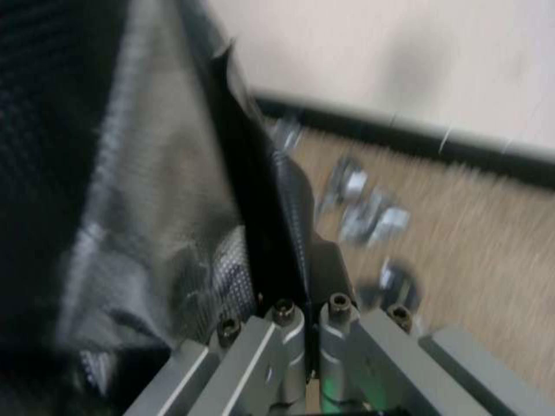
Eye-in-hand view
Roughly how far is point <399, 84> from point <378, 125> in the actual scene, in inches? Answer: 2.5 inches
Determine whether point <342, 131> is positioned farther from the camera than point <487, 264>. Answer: Yes
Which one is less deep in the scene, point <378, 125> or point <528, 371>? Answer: Point <528, 371>
